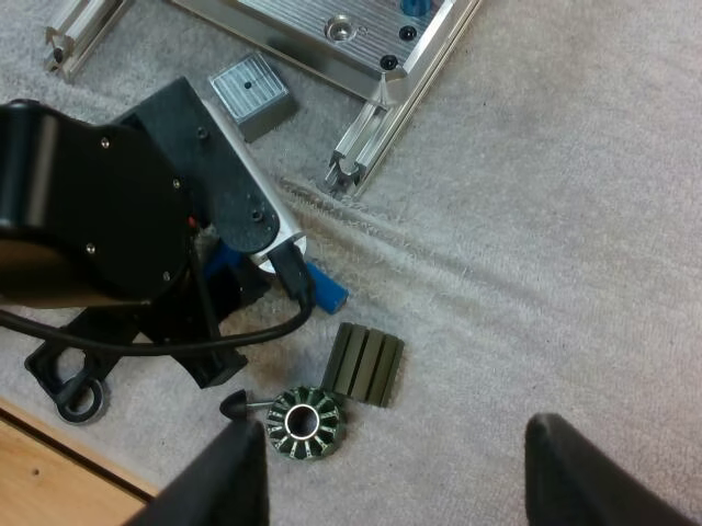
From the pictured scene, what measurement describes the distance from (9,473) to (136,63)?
0.940 feet

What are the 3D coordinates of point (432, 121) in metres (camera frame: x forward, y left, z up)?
(0.448, -0.049, 0.103)

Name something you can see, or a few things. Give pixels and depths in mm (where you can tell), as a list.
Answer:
- toothed ring [303,420]
- ribbed dark block [363,365]: 385 mm

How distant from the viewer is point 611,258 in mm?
414

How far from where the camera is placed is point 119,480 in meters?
0.405

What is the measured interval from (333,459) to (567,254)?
0.624ft

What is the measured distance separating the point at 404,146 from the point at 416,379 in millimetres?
155

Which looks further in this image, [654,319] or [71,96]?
[71,96]

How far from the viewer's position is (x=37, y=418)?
419 millimetres

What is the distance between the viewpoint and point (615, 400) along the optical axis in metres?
0.392

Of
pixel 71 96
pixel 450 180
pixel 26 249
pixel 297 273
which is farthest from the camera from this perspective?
pixel 71 96

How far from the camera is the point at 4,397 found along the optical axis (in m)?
0.423

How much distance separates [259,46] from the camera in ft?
1.550

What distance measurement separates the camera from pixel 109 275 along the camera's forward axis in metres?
0.222

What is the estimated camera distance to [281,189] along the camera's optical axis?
1.448 ft

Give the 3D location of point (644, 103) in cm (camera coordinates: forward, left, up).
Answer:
(43.9, -18.5, 11.1)

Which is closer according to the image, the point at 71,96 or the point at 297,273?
the point at 297,273

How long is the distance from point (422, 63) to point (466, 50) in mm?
63
